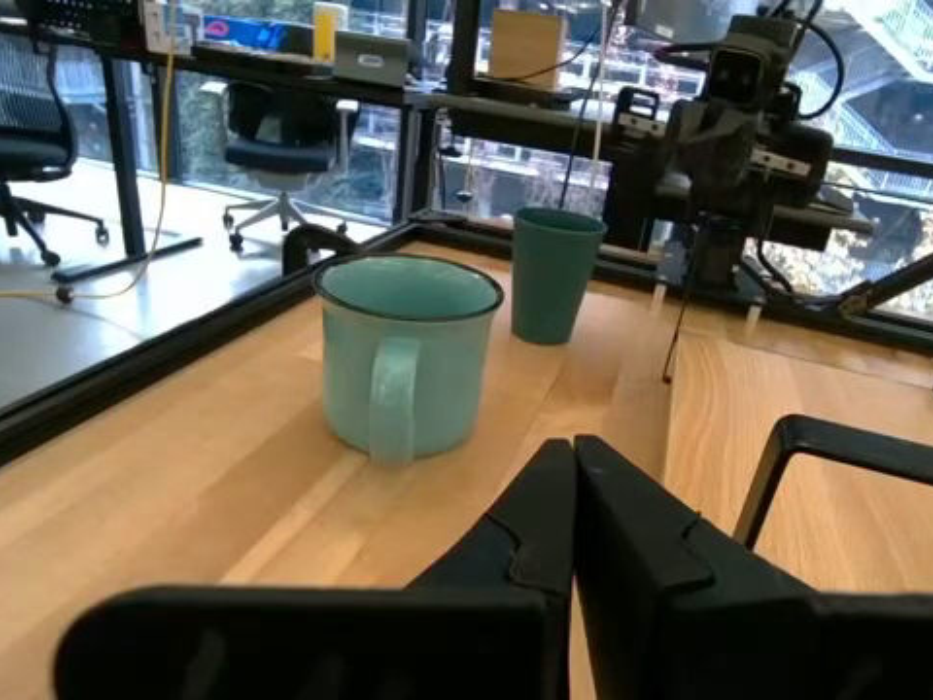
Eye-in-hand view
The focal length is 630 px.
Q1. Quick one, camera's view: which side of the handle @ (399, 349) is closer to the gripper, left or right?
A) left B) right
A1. B

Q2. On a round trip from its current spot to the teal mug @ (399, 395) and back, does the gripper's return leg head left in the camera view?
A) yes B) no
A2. B

